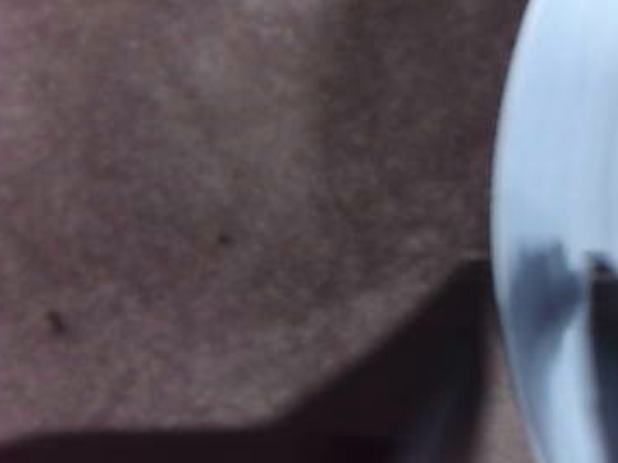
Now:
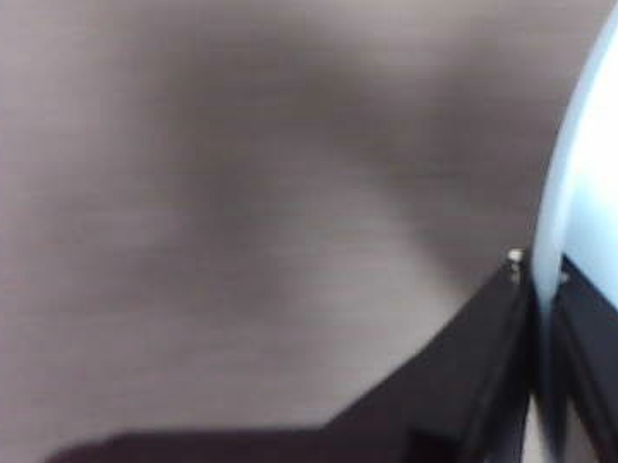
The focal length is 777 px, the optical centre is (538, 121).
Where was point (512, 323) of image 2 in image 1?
on the gripper
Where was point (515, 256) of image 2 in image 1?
on the gripper
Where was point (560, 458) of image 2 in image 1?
on the gripper
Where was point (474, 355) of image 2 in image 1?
on the gripper
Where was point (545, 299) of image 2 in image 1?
on the gripper
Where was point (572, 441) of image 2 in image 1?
on the gripper
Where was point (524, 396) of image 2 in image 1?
on the gripper
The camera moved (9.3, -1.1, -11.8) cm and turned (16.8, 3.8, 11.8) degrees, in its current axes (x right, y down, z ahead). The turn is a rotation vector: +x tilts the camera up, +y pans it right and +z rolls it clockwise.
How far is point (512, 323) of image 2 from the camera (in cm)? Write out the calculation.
Same point in image 1: it moves with the camera, so can't triangulate
Depth by eye ≈ 10.4 cm
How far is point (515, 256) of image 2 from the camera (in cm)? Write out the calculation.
Same point in image 1: it moves with the camera, so can't triangulate
Depth by eye ≈ 12.9 cm
